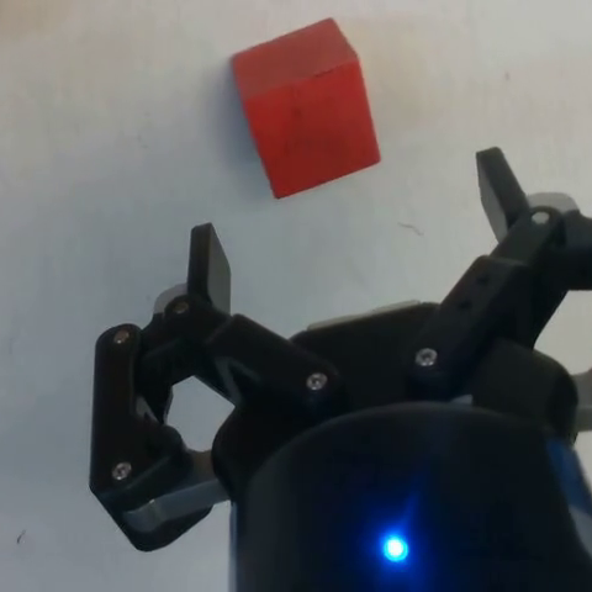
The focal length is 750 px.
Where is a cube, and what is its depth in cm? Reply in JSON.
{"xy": [300, 85], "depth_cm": 29.5}
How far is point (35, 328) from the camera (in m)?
0.413
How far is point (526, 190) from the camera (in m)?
0.399
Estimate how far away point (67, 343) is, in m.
0.423
